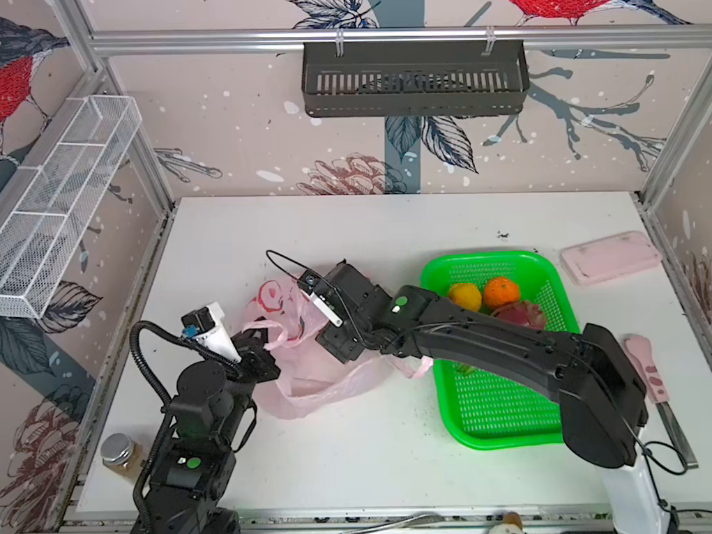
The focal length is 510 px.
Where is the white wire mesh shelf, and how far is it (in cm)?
(40, 224), 77.6 cm
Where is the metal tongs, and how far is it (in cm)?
(409, 519), 78.0 cm
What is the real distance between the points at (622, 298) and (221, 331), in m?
0.82
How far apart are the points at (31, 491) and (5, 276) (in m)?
0.36
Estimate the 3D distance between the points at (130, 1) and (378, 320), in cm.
75.8
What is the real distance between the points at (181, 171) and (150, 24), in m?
0.37
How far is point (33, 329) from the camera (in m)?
0.84
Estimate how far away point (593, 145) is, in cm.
119.1
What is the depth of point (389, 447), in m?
0.88
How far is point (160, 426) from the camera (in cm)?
61.1
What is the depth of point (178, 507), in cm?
55.3
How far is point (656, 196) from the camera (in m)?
1.26
